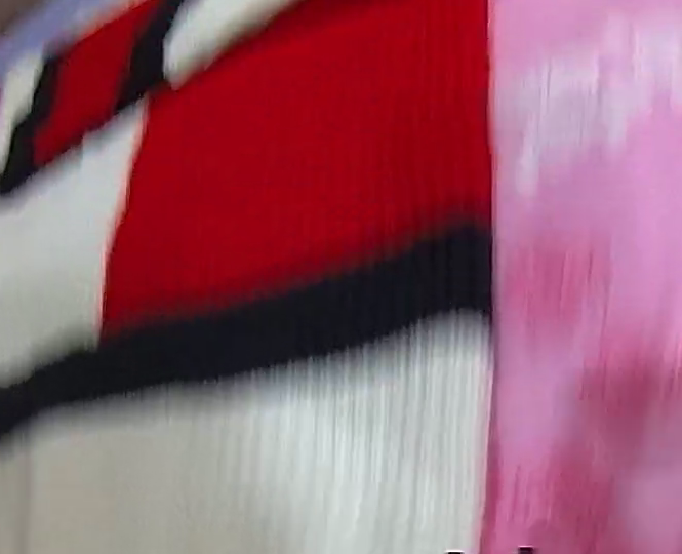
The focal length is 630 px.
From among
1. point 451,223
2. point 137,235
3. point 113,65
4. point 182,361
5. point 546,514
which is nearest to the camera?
point 546,514

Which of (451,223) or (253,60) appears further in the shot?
(253,60)

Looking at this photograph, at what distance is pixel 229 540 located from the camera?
0.20 meters

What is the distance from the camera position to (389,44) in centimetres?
26.4

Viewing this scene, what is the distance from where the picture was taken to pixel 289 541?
187mm

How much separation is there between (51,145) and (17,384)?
180 millimetres

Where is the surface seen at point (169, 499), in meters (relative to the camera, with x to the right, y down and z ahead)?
(-0.067, 0.079, 0.221)

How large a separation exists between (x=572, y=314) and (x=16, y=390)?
287 mm

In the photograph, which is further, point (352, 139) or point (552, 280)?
point (352, 139)

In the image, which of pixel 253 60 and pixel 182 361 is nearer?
pixel 182 361

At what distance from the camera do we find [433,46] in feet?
0.82

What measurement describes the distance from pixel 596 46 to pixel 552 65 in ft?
0.06

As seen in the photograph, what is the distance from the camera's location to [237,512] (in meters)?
0.20

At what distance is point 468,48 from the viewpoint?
0.24 m

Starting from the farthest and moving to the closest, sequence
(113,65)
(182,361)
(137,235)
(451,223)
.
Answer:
(113,65), (137,235), (182,361), (451,223)

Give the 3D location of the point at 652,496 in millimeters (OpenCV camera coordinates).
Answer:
(76, 53, 136)

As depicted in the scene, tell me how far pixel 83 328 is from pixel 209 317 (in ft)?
0.30

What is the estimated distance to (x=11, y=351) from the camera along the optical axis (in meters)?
0.33

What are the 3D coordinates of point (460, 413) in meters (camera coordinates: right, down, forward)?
(0.034, 0.039, 0.175)

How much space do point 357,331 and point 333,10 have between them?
177mm

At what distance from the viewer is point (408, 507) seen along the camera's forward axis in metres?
0.17

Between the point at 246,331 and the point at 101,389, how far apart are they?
0.09m

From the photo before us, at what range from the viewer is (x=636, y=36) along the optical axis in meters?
0.20
